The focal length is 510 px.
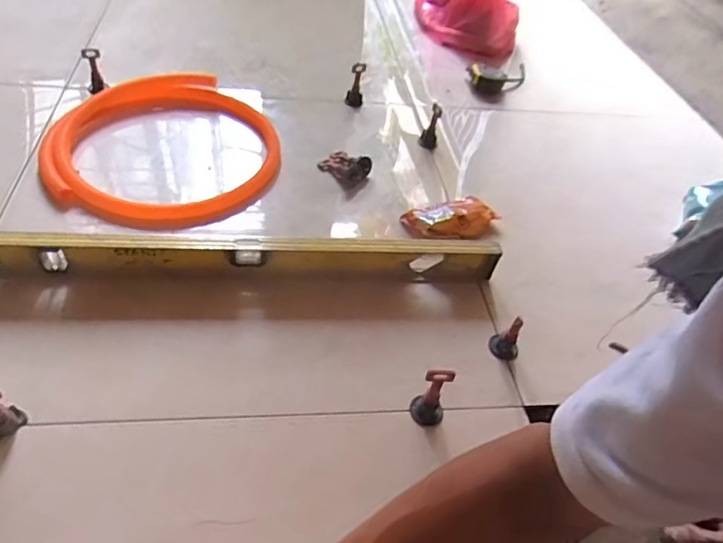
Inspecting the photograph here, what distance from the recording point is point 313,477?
1.548 ft

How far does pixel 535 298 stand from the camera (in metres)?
0.662

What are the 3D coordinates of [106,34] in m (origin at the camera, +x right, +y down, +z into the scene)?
(-0.508, -0.472, 0.995)

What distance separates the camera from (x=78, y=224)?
62.2cm

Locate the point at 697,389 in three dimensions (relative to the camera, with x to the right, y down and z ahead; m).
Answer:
(0.136, 0.048, 0.215)

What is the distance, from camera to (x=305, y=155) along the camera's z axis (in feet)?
2.597

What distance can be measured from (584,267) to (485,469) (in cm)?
49.2

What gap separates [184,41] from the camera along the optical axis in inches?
39.44

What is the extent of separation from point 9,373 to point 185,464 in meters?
0.192

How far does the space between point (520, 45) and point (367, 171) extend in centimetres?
94.8

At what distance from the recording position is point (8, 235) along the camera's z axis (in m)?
0.533

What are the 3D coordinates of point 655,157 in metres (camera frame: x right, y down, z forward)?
(0.513, -0.199, 0.925)

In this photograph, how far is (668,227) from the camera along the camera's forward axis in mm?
804

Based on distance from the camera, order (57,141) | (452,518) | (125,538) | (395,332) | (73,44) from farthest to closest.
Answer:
1. (73,44)
2. (57,141)
3. (395,332)
4. (125,538)
5. (452,518)

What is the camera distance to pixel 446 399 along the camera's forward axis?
0.527m

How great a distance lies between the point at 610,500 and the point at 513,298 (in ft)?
1.385

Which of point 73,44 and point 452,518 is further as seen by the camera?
point 73,44

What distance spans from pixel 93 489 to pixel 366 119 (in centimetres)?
72.7

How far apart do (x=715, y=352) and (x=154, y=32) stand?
110.6 cm

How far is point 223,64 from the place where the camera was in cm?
97.7

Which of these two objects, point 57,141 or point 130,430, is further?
point 57,141

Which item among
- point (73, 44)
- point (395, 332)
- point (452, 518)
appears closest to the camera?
point (452, 518)

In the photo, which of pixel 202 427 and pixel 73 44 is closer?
pixel 202 427
